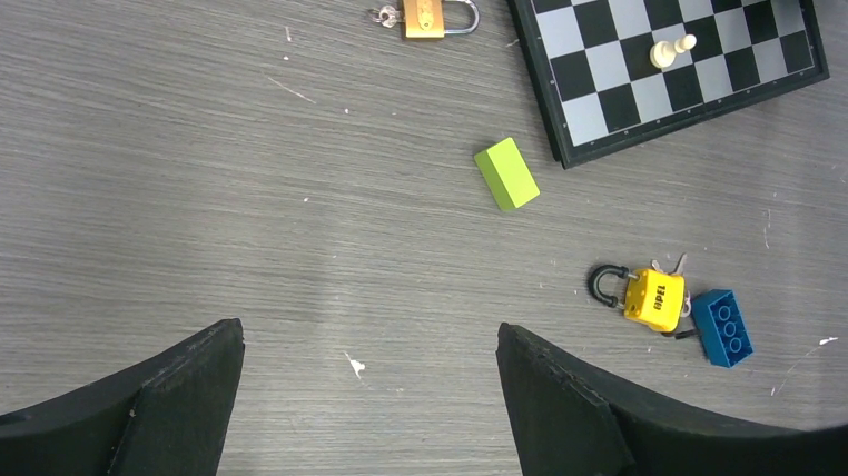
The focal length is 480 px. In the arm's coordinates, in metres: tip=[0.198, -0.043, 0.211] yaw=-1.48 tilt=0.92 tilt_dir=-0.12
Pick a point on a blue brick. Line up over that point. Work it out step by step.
Blue brick: pixel (716, 311)
Going straight down, the gripper lands at: (295, 297)
Offset right in the image ~ 0.368 m
Offset up in the image ~ -0.015 m
Image right, in the arm's axes = (cos(yaw), sin(yaw)) = (cos(-1.48), sin(-1.48)) = (0.091, -0.996)
Image up, in the arm's axes = (-sin(yaw), cos(yaw)) = (0.996, 0.091)
Move = offset right * image right + offset up * image up = 0.368 * (0.091, -0.996) + (-0.015) * (0.996, 0.091) = (0.019, -0.368) m
Target = tip + move = (0.198, -0.043) + (0.019, -0.368) = (0.217, -0.411) m
Length of the move = sqrt(0.019**2 + (-0.368)**2) = 0.368 m
Lined up before moving (within 0.02 m)? 0.368 >= 0.02, so no
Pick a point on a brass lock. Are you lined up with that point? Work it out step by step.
Brass lock: pixel (421, 28)
Going straight down, the gripper lands at: (295, 297)
Offset right in the image ~ 0.089 m
Offset up in the image ~ 0.200 m
Image right, in the arm's axes = (cos(yaw), sin(yaw)) = (cos(-1.48), sin(-1.48)) = (0.091, -0.996)
Image up, in the arm's axes = (-sin(yaw), cos(yaw)) = (0.996, 0.091)
Move = offset right * image right + offset up * image up = 0.089 * (0.091, -0.996) + 0.200 * (0.996, 0.091) = (0.207, -0.070) m
Target = tip + move = (0.198, -0.043) + (0.207, -0.070) = (0.405, -0.113) m
Length of the move = sqrt(0.207**2 + (-0.070)**2) = 0.219 m
Lined up (within 0.02 m)? 0.219 >= 0.02, so no
